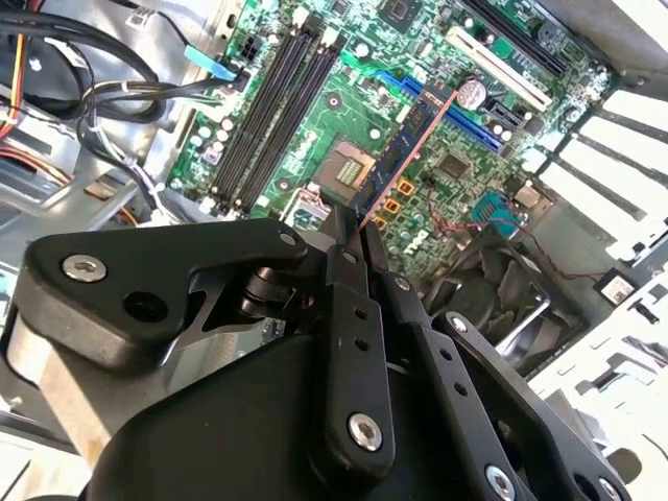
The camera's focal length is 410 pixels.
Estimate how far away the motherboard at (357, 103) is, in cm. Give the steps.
Physical size: about 24.9 cm
Opposite edges: (224, 61), (543, 162)
Size in the image = sqrt((543 - 224)^2 + (162 - 61)^2) = 335 px
Distance from the camera = focal length * physical size / size in the image = 410 * 24.9 / 335 = 30.5 cm
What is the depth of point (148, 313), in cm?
7.2
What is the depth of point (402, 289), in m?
0.120
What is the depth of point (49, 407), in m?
0.072
